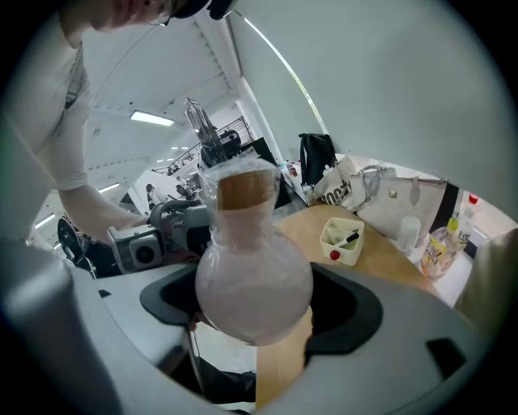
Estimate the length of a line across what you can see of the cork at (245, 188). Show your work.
Real size ≈ 2.0 cm
Endpoints: (242, 173), (249, 208)
Size in pixels = √((249 - 242)² + (208 - 173)²) = 36 px
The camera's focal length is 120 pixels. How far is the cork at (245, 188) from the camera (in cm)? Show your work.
Depth = focal length · real size / size in pixels = 120 · 2.0 / 36 = 6.7 cm
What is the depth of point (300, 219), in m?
0.71
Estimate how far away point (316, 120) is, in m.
0.85
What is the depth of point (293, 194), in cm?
223.7
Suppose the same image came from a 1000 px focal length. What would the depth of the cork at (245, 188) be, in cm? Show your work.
Depth = focal length · real size / size in pixels = 1000 · 2.0 / 36 = 55.6 cm
